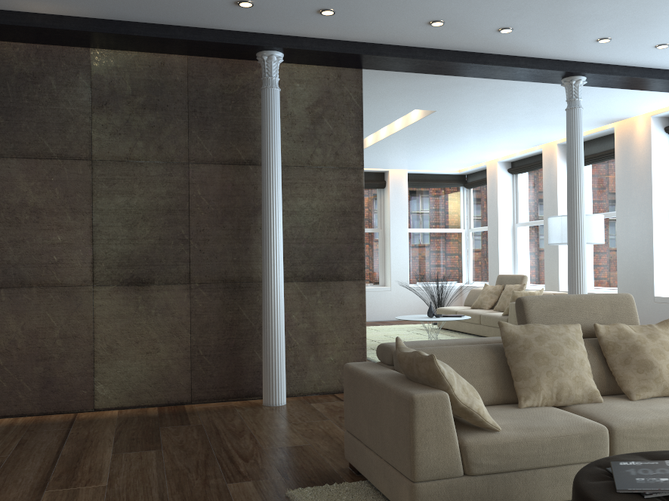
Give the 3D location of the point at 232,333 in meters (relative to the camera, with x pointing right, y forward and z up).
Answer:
(-0.86, 5.67, -0.70)

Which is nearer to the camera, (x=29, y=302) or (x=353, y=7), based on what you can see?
(x=353, y=7)

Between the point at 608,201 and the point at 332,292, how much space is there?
19.1 feet

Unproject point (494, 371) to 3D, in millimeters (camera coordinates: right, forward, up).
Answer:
(861, 3571, -650)

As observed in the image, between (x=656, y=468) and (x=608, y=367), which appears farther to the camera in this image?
(x=608, y=367)

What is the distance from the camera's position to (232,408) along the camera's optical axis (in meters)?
5.37

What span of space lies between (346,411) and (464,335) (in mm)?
6874

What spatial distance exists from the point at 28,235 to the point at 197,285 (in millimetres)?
1349

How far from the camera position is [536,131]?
31.2 feet

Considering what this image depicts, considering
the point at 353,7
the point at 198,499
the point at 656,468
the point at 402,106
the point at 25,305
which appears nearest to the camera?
the point at 656,468

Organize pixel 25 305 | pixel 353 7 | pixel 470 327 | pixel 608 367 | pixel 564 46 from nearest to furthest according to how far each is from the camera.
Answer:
1. pixel 608 367
2. pixel 353 7
3. pixel 25 305
4. pixel 564 46
5. pixel 470 327

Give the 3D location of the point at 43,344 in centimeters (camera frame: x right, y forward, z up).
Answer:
(-227, 526, -73)

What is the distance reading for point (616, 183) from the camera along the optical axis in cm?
920

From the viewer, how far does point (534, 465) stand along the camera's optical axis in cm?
297

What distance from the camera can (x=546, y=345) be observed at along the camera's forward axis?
3.55 meters

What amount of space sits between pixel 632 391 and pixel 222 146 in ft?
12.1

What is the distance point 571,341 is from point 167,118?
366cm

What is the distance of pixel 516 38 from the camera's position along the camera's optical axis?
5.52m

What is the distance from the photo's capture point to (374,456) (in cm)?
327

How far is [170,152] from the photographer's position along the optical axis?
5562mm

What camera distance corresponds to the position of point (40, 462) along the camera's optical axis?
3984mm

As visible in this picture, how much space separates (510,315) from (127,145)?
5.76 metres

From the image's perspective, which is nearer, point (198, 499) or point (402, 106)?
point (198, 499)
